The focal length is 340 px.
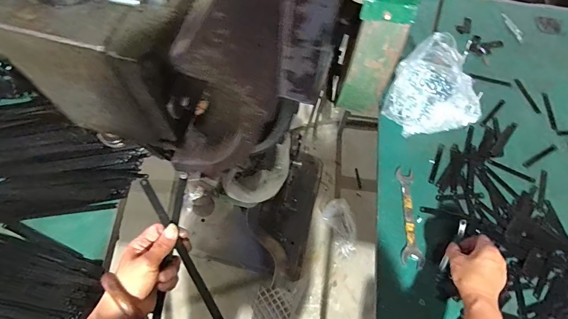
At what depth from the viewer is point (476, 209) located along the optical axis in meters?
0.70

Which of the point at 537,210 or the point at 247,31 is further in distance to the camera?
the point at 537,210

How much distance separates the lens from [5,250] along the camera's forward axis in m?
0.73

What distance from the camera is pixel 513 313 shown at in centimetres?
61.9

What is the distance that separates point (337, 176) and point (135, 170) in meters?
1.07

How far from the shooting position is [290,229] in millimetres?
1394

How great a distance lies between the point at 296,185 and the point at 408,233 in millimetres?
755

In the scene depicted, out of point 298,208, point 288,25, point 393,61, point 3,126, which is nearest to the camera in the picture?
point 288,25

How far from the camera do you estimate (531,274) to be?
65.2cm

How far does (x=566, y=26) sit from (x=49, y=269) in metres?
1.42

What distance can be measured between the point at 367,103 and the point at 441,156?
0.746 ft

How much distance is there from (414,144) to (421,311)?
342 mm

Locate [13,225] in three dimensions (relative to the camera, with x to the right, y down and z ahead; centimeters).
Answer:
(-58.7, 14.4, 74.3)

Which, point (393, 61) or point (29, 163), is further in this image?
point (29, 163)

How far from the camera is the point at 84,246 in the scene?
2.337 ft

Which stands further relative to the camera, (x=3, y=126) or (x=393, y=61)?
(x=3, y=126)

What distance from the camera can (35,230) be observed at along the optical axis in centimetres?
73.1

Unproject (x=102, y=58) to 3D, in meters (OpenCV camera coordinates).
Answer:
(-0.102, -0.057, 0.192)

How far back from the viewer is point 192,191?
1.743ft

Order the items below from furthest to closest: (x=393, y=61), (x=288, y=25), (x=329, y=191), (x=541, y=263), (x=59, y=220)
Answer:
(x=329, y=191) → (x=59, y=220) → (x=541, y=263) → (x=393, y=61) → (x=288, y=25)

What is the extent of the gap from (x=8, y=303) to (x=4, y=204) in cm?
21.2

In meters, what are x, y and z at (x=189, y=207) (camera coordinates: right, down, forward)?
(-0.144, 0.074, 0.520)

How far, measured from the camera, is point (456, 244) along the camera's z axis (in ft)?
1.88
